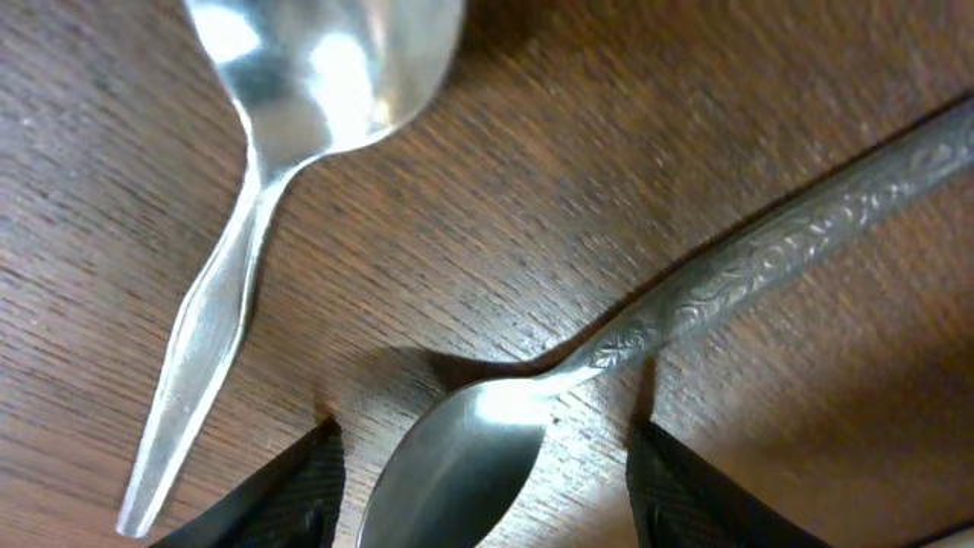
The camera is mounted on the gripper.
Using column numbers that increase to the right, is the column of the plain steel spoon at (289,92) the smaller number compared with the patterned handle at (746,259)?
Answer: Yes
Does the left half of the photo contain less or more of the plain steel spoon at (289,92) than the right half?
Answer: More
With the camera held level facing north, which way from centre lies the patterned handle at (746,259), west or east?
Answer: East
